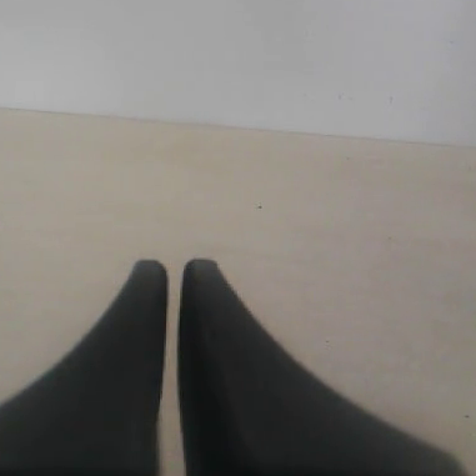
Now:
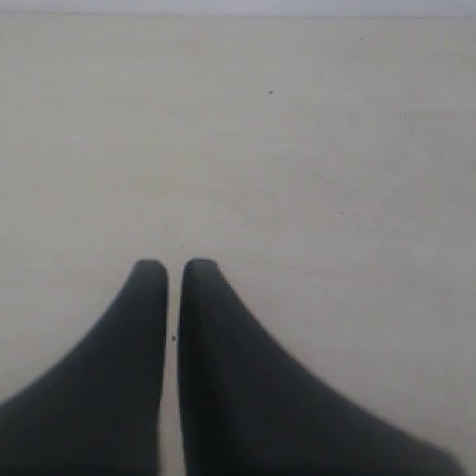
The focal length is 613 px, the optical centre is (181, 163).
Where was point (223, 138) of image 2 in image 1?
[211, 251]
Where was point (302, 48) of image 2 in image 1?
[292, 162]
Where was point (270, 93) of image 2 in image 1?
[259, 207]
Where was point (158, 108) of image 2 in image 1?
[149, 215]
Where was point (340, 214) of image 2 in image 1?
[326, 341]
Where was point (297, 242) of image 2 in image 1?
hidden
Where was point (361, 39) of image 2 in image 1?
[349, 157]
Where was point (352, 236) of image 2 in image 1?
[338, 367]
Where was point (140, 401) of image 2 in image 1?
on the gripper
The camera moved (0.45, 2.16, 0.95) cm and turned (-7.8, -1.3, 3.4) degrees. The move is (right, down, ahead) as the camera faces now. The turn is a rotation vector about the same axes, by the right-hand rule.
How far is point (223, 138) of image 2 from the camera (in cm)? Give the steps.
Match in image 1: (211, 251)
Lens distortion: small
With the camera's turn undone = (211, 251) rotated by (7.8, 1.3, -3.4) degrees = (227, 165)
Disparity in y = 165 - 138 = 27 px
Pixels from centre = 165 - 163 = 2 px
Depth = (focal length * move down - pixels from centre * move ahead) / disparity = (613 * 2.16 - 2 * 0.95) / 27 = (1324.08 - 1.9) / 27 = 1322.18 / 27 = 49.0 cm
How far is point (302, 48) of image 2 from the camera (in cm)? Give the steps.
Match in image 1: (292, 162)
Lens distortion: small
With the camera's turn undone = (292, 162) rotated by (7.8, 1.3, -3.4) degrees = (305, 71)
Disparity in y = 71 - 48 = 23 px
Pixels from centre = 71 - 163 = -92 px
Depth = (focal length * move down - pixels from centre * move ahead) / disparity = (613 * 2.16 - (-92) * 0.95) / 23 = (1324.08 - (-87.4)) / 23 = 1411.48 / 23 = 61.4 cm
